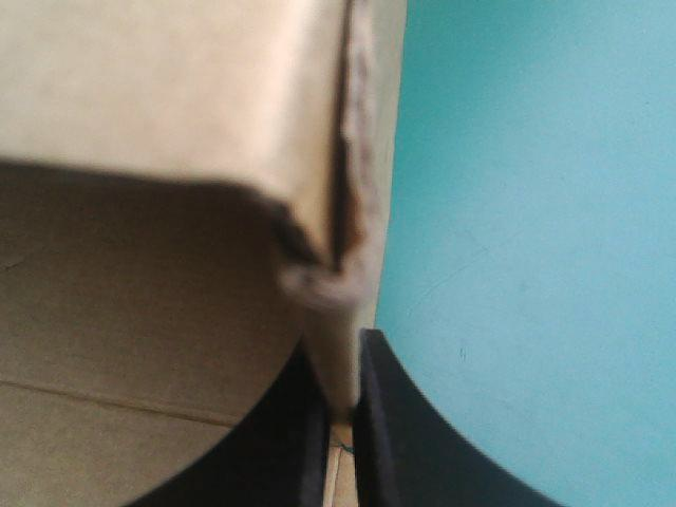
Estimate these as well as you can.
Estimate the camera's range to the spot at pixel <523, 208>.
About 22.8 centimetres from the camera.
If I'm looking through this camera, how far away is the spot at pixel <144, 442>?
Its depth is about 19.5 centimetres.
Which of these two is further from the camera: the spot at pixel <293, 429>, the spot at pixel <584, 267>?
The spot at pixel <584, 267> lies farther out.
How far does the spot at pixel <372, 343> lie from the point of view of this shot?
Maybe 10.9 centimetres.
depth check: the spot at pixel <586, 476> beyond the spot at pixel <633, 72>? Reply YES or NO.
NO
